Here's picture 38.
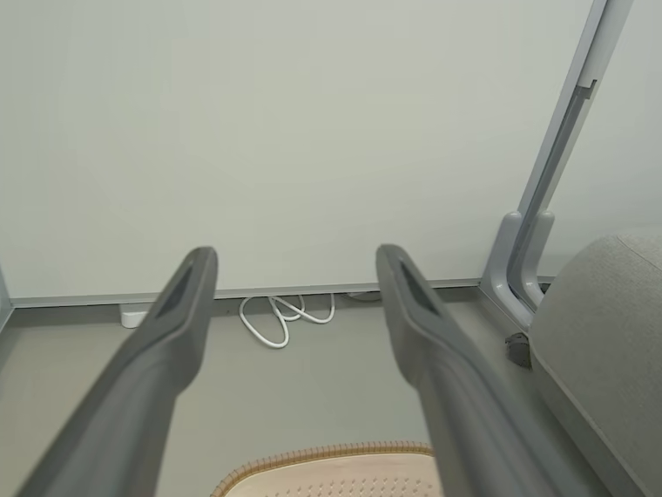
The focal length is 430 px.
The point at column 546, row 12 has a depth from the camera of 0.667 m.
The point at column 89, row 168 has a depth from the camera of 0.617 m.
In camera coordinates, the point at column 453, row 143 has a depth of 0.751 m.
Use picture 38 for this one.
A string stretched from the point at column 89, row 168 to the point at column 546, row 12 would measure 0.755 m.
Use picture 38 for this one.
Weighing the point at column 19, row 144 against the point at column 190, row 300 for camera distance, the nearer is the point at column 190, row 300.
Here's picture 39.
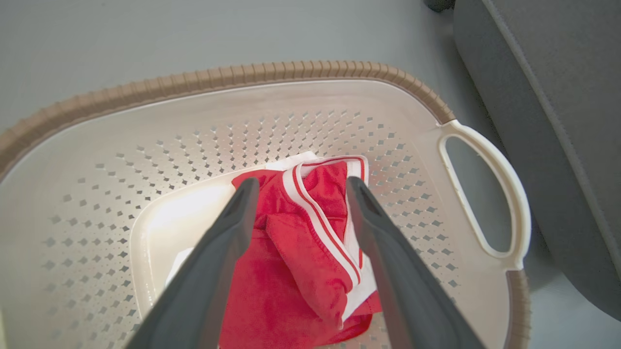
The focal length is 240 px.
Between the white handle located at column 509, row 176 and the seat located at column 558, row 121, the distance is 0.218 m.
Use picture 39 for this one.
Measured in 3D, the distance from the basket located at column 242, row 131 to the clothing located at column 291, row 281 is 0.135 m.
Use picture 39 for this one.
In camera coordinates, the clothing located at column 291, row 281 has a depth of 0.205 m.
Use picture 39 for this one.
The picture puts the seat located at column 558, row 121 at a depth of 0.273 m.
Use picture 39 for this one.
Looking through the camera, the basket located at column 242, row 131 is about 0.192 m away.
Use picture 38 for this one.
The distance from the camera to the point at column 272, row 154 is 0.678 m.
